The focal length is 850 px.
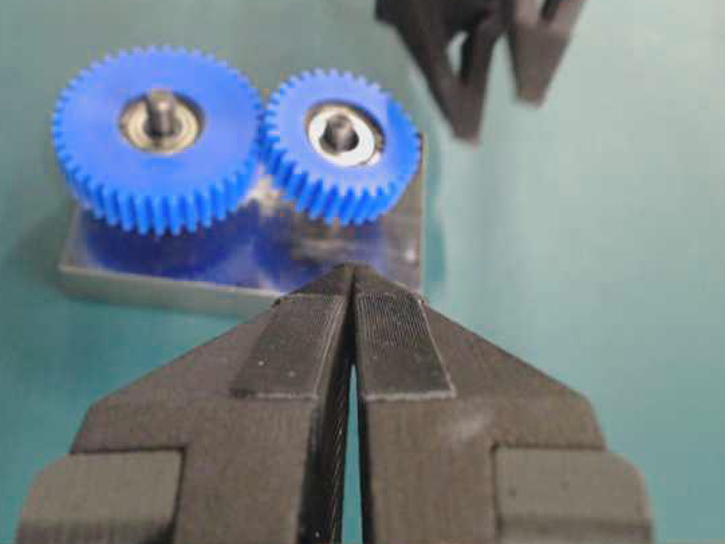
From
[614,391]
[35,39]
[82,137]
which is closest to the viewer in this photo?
[82,137]

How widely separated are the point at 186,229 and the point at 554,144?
196 mm

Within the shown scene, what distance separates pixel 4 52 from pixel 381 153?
8.50 inches

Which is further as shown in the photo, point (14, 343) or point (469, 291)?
point (469, 291)

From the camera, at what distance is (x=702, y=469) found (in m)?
0.358

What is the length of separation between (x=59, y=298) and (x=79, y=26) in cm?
16.1

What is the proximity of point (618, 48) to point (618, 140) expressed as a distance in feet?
0.229

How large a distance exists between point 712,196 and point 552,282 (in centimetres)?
10.9

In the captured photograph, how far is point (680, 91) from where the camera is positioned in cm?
47.3

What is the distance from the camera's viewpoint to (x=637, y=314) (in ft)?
1.292

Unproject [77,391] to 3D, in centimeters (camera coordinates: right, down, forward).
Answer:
(-11.4, 4.8, 34.3)

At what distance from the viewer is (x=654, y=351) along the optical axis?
38.4cm

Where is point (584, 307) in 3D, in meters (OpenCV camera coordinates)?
(0.102, 0.016, 0.392)

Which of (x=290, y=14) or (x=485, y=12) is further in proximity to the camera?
(x=290, y=14)

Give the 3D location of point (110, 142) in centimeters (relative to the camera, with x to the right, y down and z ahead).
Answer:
(-9.8, -5.1, 33.3)

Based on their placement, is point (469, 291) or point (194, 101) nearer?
point (194, 101)

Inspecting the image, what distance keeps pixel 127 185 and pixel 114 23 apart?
0.535 ft

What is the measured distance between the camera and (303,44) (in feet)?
1.491

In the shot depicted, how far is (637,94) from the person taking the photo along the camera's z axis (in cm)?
46.8

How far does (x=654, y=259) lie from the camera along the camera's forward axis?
41.1 centimetres

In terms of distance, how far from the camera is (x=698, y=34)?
50.1 centimetres

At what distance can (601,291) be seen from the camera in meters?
0.398

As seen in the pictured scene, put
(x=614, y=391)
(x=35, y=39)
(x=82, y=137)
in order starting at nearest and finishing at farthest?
1. (x=82, y=137)
2. (x=614, y=391)
3. (x=35, y=39)
